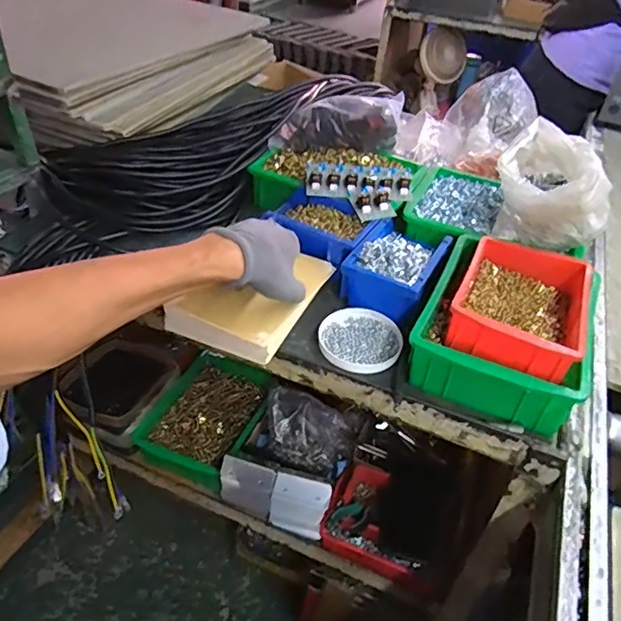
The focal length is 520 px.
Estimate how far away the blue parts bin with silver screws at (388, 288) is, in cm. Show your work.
Endpoints: (448, 235), (399, 326)
Physical span ≈ 13.6 cm
Span in pixels = √((448 − 399)² + (326 − 235)²) = 103 px
Depth = focal length × physical span ÷ span in pixels = 520 × 13.6 ÷ 103 = 68.7 cm
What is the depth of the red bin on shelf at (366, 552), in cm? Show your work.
Endpoints: (320, 534), (430, 586)
Physical span ≈ 19.0 cm
Span in pixels = √((430 − 320)² + (586 − 534)²) = 122 px
Depth = focal length × physical span ÷ span in pixels = 520 × 19.0 ÷ 122 = 81.0 cm
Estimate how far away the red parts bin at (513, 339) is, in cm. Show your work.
Endpoints: (451, 301), (586, 346)
Physical span ≈ 16.3 cm
Span in pixels = √((586 − 451)² + (346 − 301)²) = 142 px
Depth = focal length × physical span ÷ span in pixels = 520 × 16.3 ÷ 142 = 59.7 cm
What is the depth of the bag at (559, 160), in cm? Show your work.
Endpoints: (541, 116), (541, 248)
Physical span ≈ 17.5 cm
Span in pixels = 248 − 116 = 132 px
Depth = focal length × physical span ÷ span in pixels = 520 × 17.5 ÷ 132 = 68.9 cm
